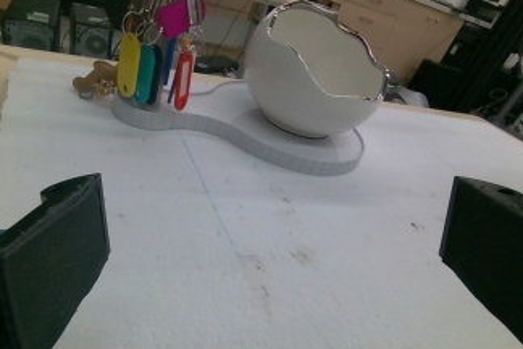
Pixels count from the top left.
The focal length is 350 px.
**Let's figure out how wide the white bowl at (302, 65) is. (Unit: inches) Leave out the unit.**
4.9

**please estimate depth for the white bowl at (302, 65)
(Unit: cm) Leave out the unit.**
27.9

